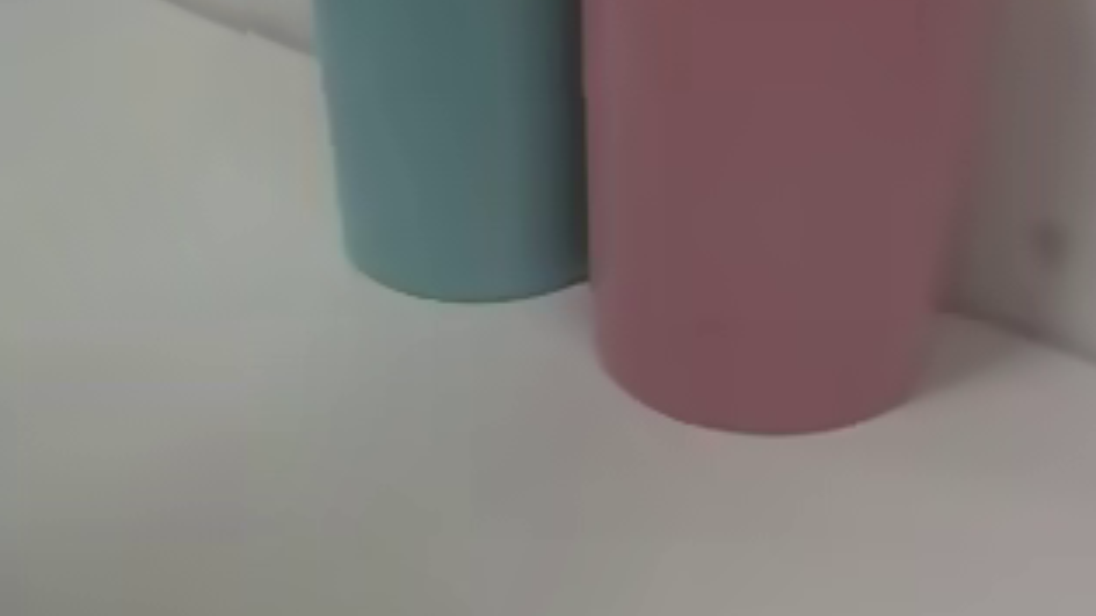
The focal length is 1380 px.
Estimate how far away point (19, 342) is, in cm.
66.5
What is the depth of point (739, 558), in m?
0.50
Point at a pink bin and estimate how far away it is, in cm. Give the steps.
Position in the image: (781, 78)
Opposite edges: (589, 111), (975, 111)
Span in the image = 975 - 589 = 386 px
Actual span: about 14.5 cm
Depth = focal length * actual span / span in the image = 1380 * 14.5 / 386 = 51.8 cm
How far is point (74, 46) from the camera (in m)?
1.00
